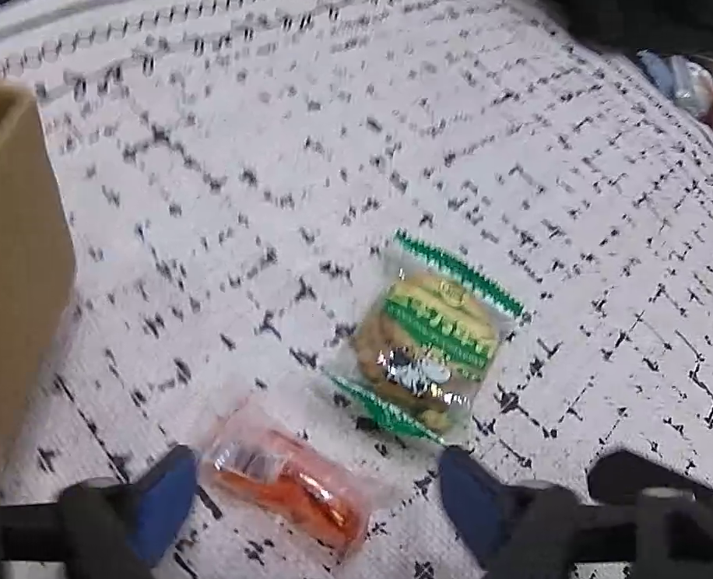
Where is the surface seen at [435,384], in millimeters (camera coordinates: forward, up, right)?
(197, -32, 27)

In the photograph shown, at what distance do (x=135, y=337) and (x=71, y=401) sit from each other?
0.034 metres

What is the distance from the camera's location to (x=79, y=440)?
0.559 ft

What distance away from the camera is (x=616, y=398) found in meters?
0.240

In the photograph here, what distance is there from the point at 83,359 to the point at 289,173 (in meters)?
0.126

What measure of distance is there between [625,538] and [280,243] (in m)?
0.183

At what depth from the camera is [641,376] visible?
0.252 m

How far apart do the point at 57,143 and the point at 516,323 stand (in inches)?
8.91

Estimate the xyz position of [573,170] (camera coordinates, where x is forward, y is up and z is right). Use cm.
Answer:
(33.0, 7.3, 13.2)

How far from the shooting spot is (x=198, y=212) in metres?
0.236

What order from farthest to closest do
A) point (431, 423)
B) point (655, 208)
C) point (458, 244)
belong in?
1. point (655, 208)
2. point (458, 244)
3. point (431, 423)

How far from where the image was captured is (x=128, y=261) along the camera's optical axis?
8.45 inches

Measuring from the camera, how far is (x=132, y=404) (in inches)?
7.20

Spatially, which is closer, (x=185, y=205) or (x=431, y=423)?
(x=431, y=423)

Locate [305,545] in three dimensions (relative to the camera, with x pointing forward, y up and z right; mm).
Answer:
(171, -81, -16)

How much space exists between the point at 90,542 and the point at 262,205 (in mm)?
188

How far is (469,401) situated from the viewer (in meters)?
0.196

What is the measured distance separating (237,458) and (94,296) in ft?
0.282

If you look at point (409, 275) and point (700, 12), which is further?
point (700, 12)

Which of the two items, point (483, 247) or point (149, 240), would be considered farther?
point (483, 247)

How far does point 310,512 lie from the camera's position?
16.5cm

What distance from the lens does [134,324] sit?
20.0 cm

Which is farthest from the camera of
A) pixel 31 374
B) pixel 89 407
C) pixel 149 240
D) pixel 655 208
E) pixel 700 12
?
pixel 700 12
